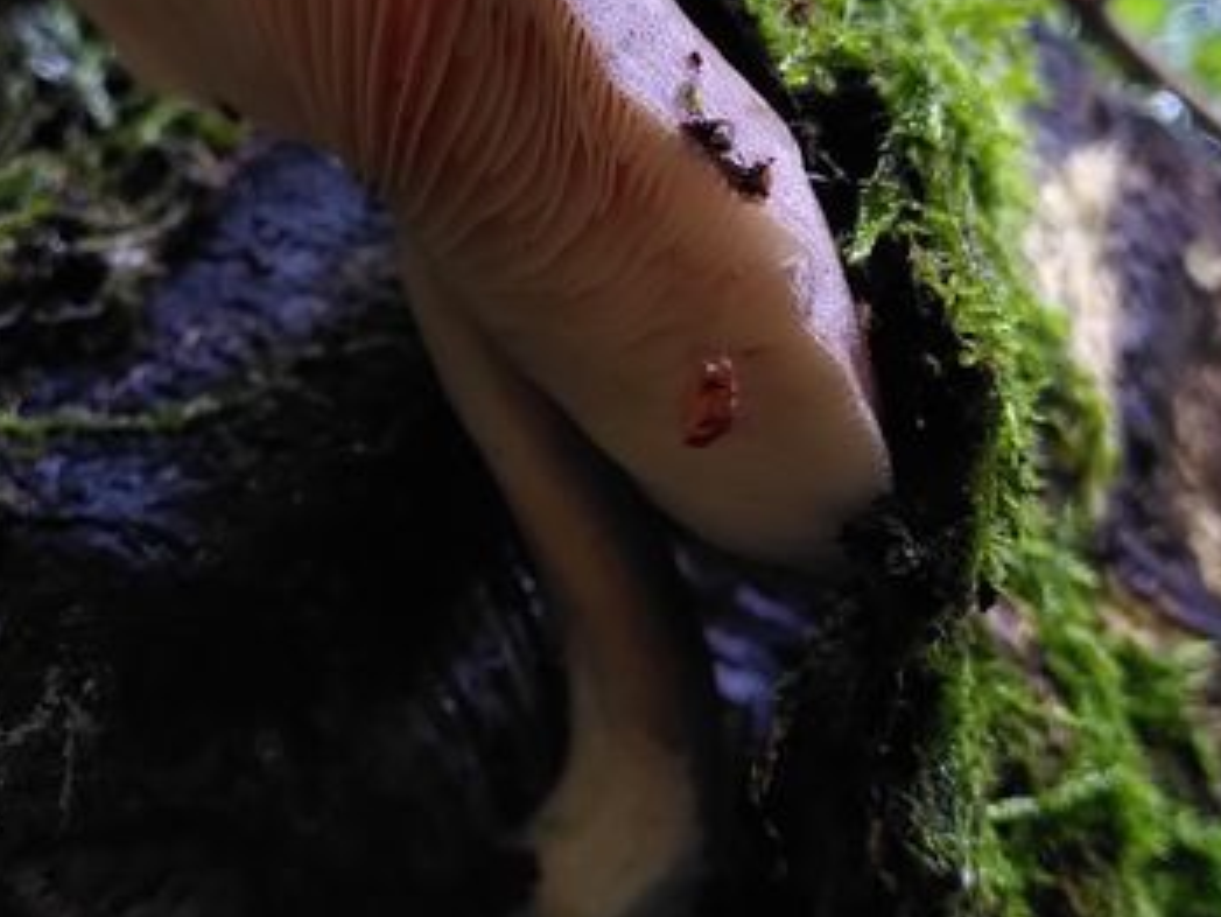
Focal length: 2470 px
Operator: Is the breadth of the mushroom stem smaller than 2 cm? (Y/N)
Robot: Y.
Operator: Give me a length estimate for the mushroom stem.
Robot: 5 cm.
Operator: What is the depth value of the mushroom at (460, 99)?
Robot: 15 cm.
